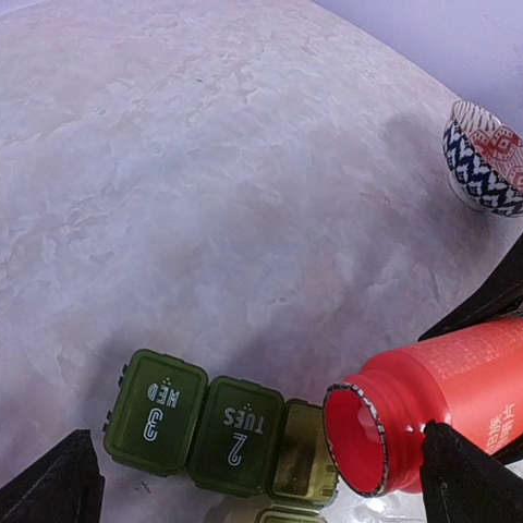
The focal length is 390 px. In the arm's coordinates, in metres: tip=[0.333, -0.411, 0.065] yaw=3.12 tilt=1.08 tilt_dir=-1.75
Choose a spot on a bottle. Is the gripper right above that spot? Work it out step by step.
Bottle: at (491, 378)
Going straight down, the gripper lands at: (234, 462)
Offset right in the picture ≈ 0.071 m
Offset up in the picture ≈ 0.016 m
Picture right, in the arm's axes = (cos(yaw), sin(yaw)) = (cos(3.12), sin(3.12)) = (-1.000, 0.022)
Picture up, in the arm's axes = (-sin(yaw), cos(yaw)) = (-0.022, -1.000)
Move = offset right · picture right + offset up · picture up = 0.071 · (-1.000, 0.022) + 0.016 · (-0.022, -1.000) = (-0.071, -0.014) m
Goal = tip + move = (0.333, -0.411) + (-0.071, -0.014) = (0.262, -0.425) m
Length of the move = √((-0.071)² + (-0.014)²) = 0.072 m
Lined up (within 0.02 m)? 0.072 ≥ 0.02, so no
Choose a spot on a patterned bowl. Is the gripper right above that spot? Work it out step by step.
Patterned bowl: at (497, 174)
Going straight down, the gripper lands at: (234, 462)
Offset right in the picture ≈ 0.177 m
Offset up in the picture ≈ 0.166 m
Picture right, in the arm's axes = (cos(yaw), sin(yaw)) = (cos(3.12), sin(3.12)) = (-1.000, 0.022)
Picture up, in the arm's axes = (-sin(yaw), cos(yaw)) = (-0.022, -1.000)
Move = offset right · picture right + offset up · picture up = 0.177 · (-1.000, 0.022) + 0.166 · (-0.022, -1.000) = (-0.181, -0.162) m
Goal = tip + move = (0.333, -0.411) + (-0.181, -0.162) = (0.152, -0.573) m
Length of the move = √((-0.181)² + (-0.162)²) = 0.243 m
Lined up (within 0.02 m)? 0.243 ≥ 0.02, so no
